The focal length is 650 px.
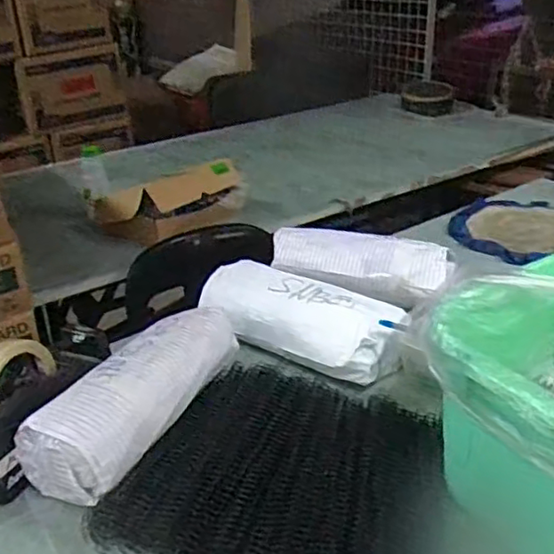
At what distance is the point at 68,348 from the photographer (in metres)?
0.805

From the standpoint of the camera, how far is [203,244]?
149.7 cm

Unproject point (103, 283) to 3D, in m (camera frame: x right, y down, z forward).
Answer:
(-0.451, 0.016, 1.689)

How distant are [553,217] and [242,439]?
2.770ft

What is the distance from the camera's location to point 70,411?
65.2 cm

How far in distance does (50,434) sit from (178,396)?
5.47 inches

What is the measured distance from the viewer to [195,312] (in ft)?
2.659

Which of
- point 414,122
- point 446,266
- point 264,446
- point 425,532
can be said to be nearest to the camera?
point 425,532

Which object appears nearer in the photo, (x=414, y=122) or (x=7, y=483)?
(x=7, y=483)

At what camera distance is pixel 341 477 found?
2.014 ft

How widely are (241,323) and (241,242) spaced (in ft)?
2.260

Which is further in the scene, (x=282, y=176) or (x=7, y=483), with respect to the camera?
(x=282, y=176)

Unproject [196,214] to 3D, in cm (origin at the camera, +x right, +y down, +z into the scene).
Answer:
(-20.6, -16.0, 167.4)

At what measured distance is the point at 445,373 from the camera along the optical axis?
0.548 metres

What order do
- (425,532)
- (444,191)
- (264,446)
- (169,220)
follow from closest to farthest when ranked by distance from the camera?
(425,532) → (264,446) → (169,220) → (444,191)

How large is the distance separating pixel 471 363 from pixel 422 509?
0.169 metres

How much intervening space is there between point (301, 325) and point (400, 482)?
0.274 m

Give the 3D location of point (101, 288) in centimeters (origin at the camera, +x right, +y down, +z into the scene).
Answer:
(-45.7, 3.0, 169.5)

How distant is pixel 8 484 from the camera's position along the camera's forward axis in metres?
0.668

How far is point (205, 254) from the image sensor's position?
1507mm

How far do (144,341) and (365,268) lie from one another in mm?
353

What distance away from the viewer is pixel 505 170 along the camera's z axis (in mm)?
2222

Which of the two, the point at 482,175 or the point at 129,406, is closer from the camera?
the point at 129,406
